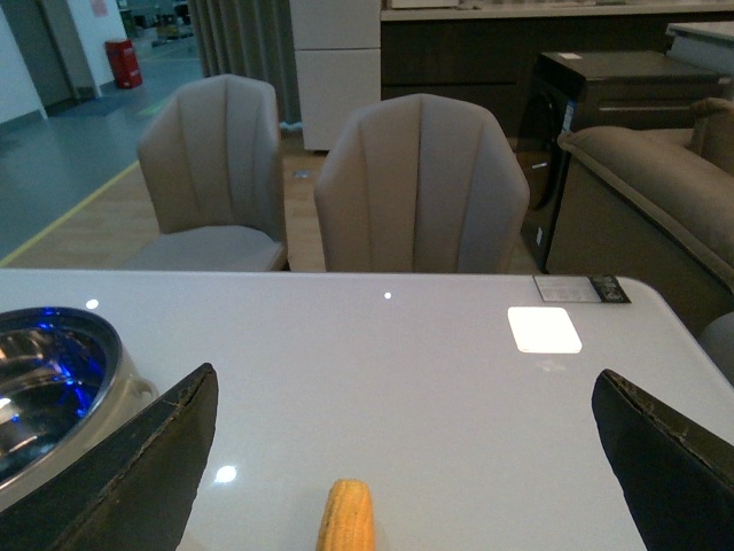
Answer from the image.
Prompt: How much should the hand move up or down, in its own frame, to line up with the corn seen at 346,518 (metres)?
Response: down by 0.285 m

Prompt: Is the corn seen at 346,518 leftwards compared to the claw? Reply YES or NO.
Response: YES

Prompt: What's the camera depth reading for the corn seen at 346,518 (metres)?
Response: 0.372 m

